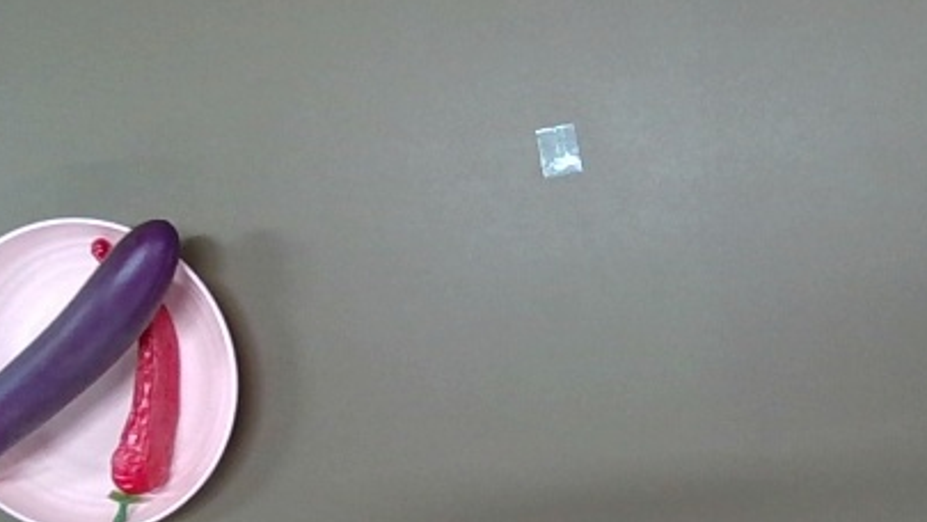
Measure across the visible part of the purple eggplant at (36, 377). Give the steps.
Real size ≈ 3.8 cm
Edge pixels: (16, 357), (64, 406)
Apparent size = sqrt((64 - 16)^2 + (406 - 357)^2) = 69 px
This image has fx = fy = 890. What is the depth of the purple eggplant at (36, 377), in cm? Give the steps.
Distance from the camera = focal length * real size / apparent size = 890 * 3.8 / 69 = 49.0 cm
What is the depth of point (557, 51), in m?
0.540
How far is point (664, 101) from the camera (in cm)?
53.9
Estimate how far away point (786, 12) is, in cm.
53.0
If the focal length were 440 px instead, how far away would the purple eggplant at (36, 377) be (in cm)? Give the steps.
Distance from the camera = focal length * real size / apparent size = 440 * 3.8 / 69 = 24.2 cm
